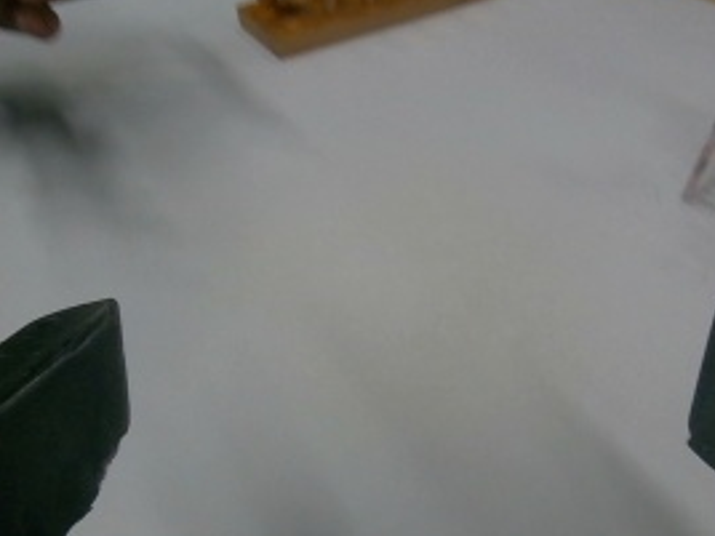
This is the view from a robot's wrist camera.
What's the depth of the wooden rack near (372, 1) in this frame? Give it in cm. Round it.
Looks like 41 cm.
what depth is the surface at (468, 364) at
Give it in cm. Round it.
About 21 cm.
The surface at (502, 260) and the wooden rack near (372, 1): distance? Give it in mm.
245 mm
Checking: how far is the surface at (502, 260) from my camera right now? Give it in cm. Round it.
Around 25 cm.
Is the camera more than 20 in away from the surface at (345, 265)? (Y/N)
N
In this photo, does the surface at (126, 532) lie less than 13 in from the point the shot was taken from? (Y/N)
Y
